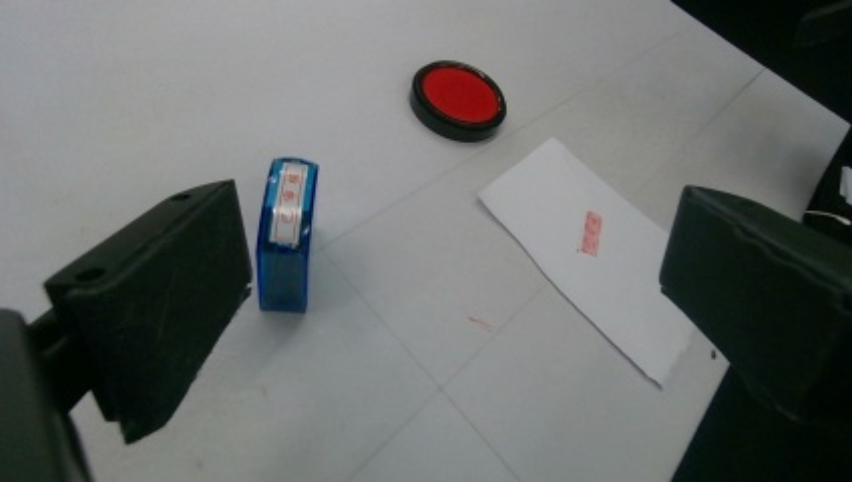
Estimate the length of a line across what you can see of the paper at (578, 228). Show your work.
Real size ≈ 15.0 cm
Endpoints: (515, 167), (689, 336)
Apparent size = sqrt((689 - 515)^2 + (336 - 167)^2) = 243 px
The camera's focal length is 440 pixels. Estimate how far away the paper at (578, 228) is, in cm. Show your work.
Distance from the camera = focal length * real size / apparent size = 440 * 15.0 / 243 = 27.2 cm
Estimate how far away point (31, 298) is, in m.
0.175
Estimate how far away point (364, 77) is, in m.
0.302
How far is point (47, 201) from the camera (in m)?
0.197
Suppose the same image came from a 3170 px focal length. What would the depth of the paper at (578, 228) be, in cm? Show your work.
Distance from the camera = focal length * real size / apparent size = 3170 * 15.0 / 243 = 195.7 cm
